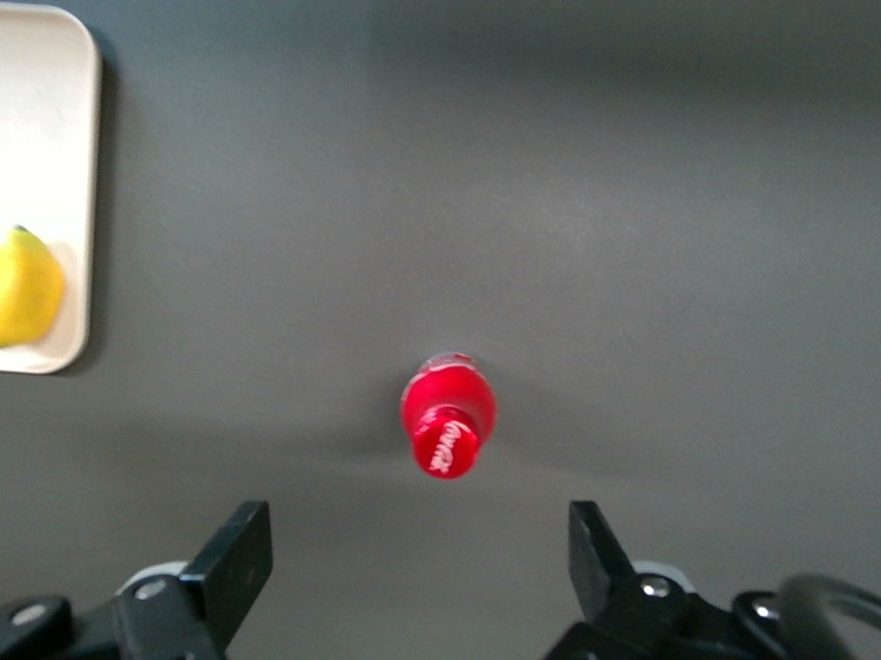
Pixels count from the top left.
### Looking at the photo, should the gripper move up or down to increase its distance from the tray @ (x=50, y=61)?
1. up
2. down
2. down

### To reach the tray @ (x=50, y=61), which way would the bottle @ (x=438, y=433) need to slide across the image, right or left?
1. right
2. left
2. left

### If a person carried the bottle @ (x=438, y=433) to the tray @ (x=50, y=61), would they be moving it farther from the camera or closer to the camera?
1. closer
2. farther
2. farther

### vertically in the picture, does the bottle @ (x=438, y=433) go down or up to reach the tray @ (x=50, y=61)?
1. up
2. down
1. up

